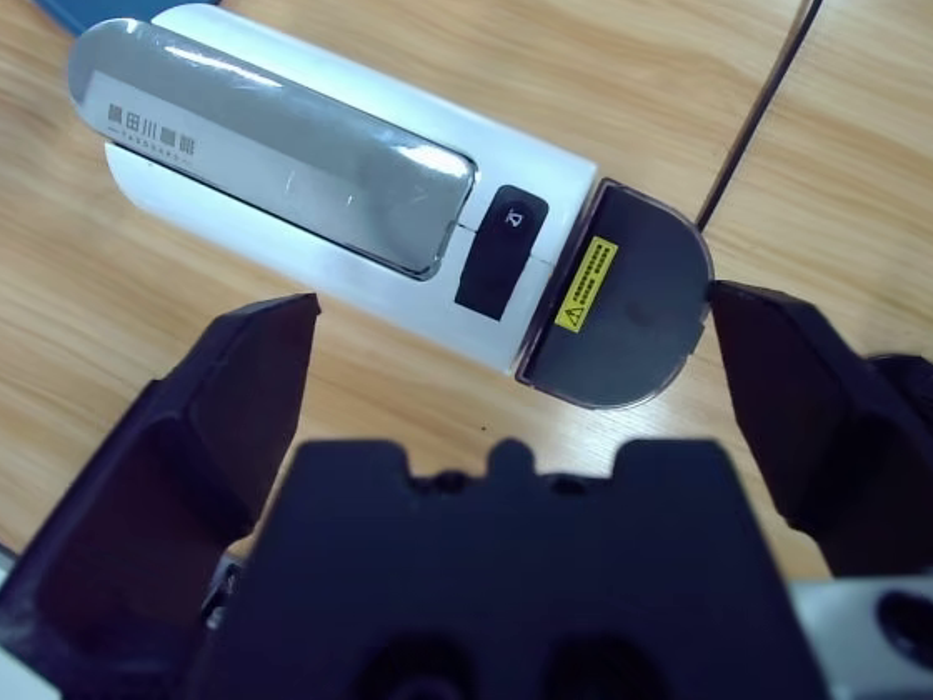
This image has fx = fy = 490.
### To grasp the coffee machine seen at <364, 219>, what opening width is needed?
~9.2 centimeters

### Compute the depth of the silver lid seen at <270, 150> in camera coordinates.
~18.8 centimeters

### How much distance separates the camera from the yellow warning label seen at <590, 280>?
~23.2 centimeters

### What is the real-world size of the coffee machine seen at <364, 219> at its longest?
~28.3 centimeters

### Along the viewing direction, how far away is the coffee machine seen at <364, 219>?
~18.7 centimeters

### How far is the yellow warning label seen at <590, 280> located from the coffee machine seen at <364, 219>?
~10.5 centimeters

